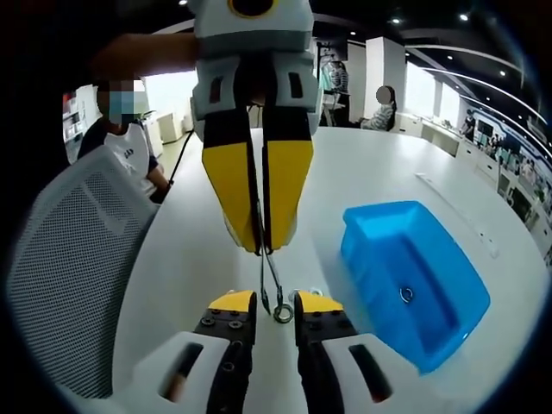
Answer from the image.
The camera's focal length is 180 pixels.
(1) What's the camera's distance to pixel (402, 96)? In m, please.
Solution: Roughly 2.843 metres
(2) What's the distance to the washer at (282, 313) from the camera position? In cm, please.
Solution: Roughly 14.2 centimetres
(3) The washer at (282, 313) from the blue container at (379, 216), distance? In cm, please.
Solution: Roughly 14.4 centimetres
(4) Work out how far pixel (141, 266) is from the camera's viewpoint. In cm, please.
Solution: Roughly 17.3 centimetres
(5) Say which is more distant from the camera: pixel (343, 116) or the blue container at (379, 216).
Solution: Pixel (343, 116)
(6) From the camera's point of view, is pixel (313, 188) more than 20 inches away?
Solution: No
